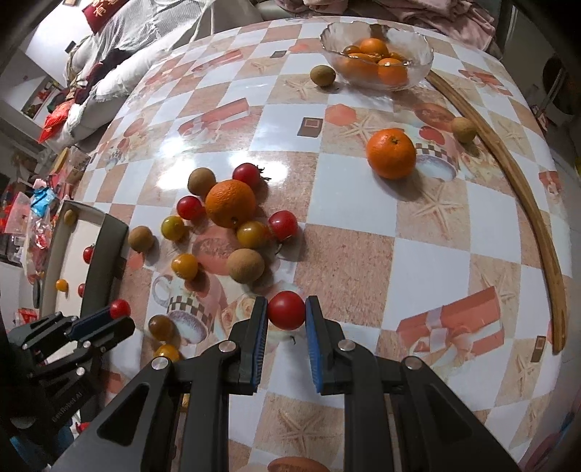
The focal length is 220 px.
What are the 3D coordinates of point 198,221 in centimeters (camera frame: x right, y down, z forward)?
(-7.6, -2.3, 18.5)

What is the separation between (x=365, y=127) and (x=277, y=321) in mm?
173

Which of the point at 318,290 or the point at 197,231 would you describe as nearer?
the point at 318,290

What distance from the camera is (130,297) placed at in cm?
18.7

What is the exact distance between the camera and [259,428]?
131 millimetres

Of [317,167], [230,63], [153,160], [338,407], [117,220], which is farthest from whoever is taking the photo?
[230,63]

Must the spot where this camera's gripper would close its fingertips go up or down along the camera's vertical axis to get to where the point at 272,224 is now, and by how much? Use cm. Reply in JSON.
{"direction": "up", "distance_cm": 5.2}

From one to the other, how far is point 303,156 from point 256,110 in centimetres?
8.7

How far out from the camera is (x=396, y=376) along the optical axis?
2.42 inches

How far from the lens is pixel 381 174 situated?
147 mm

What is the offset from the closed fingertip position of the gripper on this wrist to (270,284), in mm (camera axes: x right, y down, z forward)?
(-12, -11, 28)

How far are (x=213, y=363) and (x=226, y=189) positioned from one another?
11.4 cm

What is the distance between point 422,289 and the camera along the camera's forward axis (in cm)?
13.1

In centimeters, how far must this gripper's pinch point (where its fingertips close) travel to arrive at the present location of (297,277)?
3.0

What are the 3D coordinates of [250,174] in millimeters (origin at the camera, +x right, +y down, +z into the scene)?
(-27, -57, 165)

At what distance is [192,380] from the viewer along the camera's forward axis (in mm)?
61

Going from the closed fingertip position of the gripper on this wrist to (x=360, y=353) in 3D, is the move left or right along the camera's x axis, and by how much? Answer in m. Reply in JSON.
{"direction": "right", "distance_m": 0.026}

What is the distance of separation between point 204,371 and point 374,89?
0.265 meters

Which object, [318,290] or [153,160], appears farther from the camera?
[153,160]

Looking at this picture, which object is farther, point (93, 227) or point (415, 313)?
point (93, 227)

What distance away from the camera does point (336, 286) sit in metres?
0.146

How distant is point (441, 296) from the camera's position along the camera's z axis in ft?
0.413

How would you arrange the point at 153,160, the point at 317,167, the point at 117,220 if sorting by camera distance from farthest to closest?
the point at 153,160, the point at 117,220, the point at 317,167

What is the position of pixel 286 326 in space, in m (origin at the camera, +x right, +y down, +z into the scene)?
(0.001, 0.041, 0.111)

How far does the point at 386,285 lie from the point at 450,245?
0.061 m

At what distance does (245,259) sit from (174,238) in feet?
0.253

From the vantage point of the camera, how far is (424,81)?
0.169 meters
